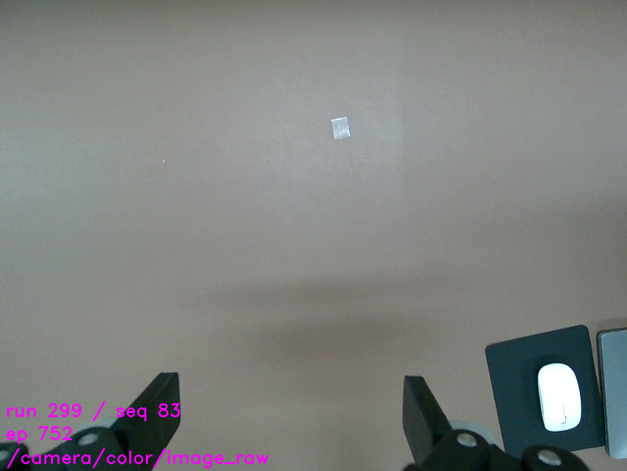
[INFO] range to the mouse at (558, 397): 58.2 cm
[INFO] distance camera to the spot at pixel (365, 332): 60.6 cm
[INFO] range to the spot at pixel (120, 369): 63.0 cm
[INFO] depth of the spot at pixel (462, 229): 58.1 cm
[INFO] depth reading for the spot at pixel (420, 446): 12.5 cm
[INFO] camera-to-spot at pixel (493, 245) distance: 58.2 cm
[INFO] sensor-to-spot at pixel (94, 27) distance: 57.0 cm
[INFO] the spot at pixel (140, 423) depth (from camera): 11.8 cm
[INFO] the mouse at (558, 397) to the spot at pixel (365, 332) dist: 31.2 cm
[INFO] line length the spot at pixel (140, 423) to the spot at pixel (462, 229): 54.5 cm
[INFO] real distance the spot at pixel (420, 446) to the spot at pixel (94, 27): 69.9 cm
